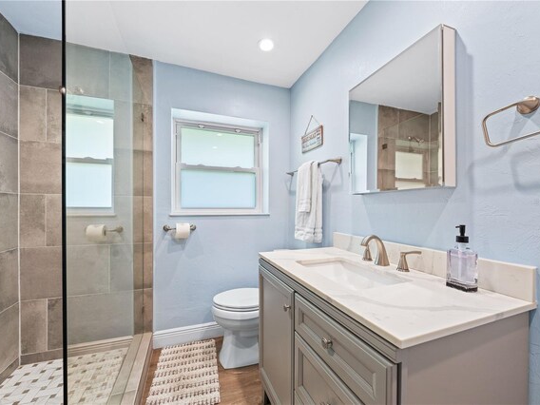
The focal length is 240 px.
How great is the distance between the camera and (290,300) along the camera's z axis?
38.8 inches

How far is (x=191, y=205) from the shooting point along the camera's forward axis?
6.76 feet

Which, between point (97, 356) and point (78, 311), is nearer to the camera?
point (78, 311)

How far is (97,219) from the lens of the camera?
1.15 meters

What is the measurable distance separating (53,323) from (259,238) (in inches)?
63.0

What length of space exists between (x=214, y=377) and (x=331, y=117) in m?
1.87

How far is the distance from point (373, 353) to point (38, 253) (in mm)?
2112

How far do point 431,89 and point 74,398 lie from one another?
1.90 m

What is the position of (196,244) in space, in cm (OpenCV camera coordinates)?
(-61, 35, 194)

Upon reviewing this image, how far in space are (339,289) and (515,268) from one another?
51 centimetres

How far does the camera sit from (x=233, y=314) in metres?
1.55

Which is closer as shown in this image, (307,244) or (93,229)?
(93,229)

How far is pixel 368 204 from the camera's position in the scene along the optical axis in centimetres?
134

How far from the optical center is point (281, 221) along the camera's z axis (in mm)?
2226

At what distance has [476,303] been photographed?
0.68m

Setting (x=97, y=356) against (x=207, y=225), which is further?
(x=207, y=225)

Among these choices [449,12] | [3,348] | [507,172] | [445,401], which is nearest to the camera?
[445,401]

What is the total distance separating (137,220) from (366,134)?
163 cm

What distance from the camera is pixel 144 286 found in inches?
71.1

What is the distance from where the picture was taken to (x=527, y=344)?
0.70 meters

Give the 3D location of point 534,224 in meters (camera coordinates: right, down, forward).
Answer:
(0.77, 0.06, 0.71)

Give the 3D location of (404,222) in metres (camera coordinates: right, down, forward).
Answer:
(0.63, 0.10, 1.13)

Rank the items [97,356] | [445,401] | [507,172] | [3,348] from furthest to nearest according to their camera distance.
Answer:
[3,348] > [97,356] > [507,172] > [445,401]
